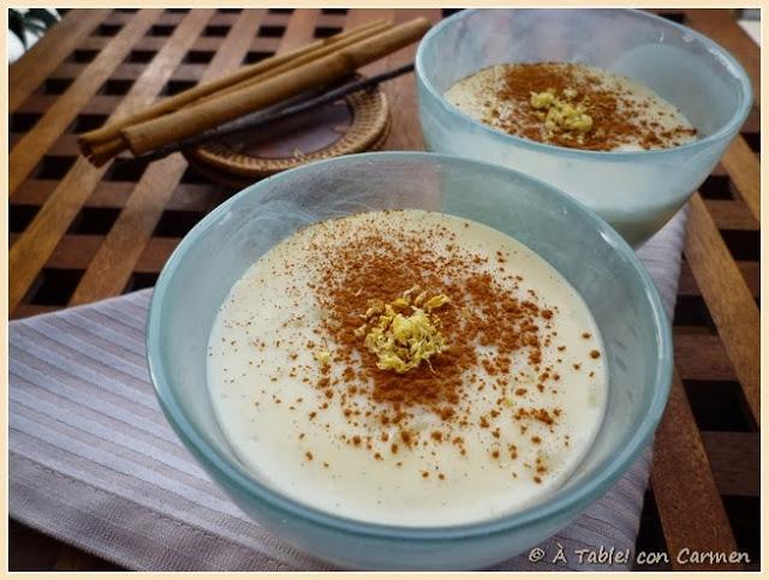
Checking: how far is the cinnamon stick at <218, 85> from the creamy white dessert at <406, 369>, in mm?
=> Around 165 millimetres, point to point.
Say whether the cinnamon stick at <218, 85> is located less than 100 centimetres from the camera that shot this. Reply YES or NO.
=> YES.
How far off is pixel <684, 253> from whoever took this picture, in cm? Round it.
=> I'd estimate 36 centimetres.
